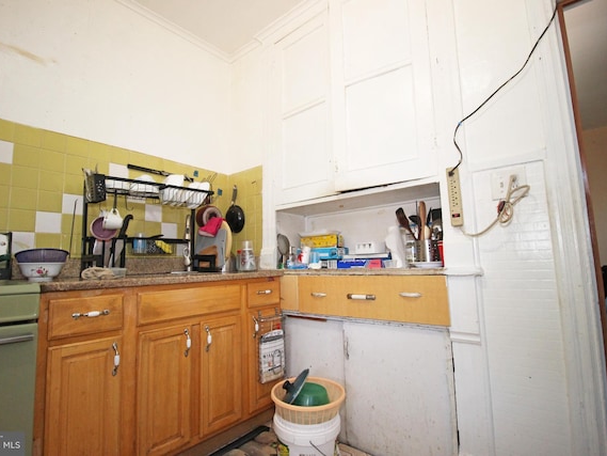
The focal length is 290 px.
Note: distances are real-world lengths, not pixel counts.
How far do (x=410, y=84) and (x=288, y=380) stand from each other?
1.78 metres

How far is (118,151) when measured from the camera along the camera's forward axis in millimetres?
1881

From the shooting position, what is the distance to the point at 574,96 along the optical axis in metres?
1.28

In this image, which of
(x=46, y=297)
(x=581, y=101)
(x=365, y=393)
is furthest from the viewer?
(x=581, y=101)

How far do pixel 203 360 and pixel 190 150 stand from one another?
1.61 metres

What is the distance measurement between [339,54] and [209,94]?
3.97 feet

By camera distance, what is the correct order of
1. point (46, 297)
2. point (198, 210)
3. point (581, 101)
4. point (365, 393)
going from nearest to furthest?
point (46, 297), point (365, 393), point (198, 210), point (581, 101)

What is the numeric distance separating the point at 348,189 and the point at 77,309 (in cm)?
148

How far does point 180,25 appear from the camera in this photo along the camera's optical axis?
2.26 meters

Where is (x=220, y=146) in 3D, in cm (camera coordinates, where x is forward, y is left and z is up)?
(255, 74, 72)

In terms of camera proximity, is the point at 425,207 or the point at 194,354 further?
the point at 425,207

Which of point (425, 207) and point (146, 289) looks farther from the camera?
point (425, 207)

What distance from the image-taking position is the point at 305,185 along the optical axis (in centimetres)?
209

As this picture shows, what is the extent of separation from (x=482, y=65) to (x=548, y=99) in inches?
13.3

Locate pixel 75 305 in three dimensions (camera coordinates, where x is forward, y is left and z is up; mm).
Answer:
(1089, 886, -302)

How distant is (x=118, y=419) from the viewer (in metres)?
1.16

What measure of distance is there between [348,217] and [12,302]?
191cm

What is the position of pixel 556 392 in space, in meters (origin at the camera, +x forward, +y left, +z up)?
(1.19, -1.00, -0.65)

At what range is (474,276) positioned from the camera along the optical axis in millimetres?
1361

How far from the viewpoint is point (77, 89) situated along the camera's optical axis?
1730 mm

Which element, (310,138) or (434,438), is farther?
(310,138)

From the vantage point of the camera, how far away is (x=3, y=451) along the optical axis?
886mm

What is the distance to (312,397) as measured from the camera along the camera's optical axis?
1.45 metres
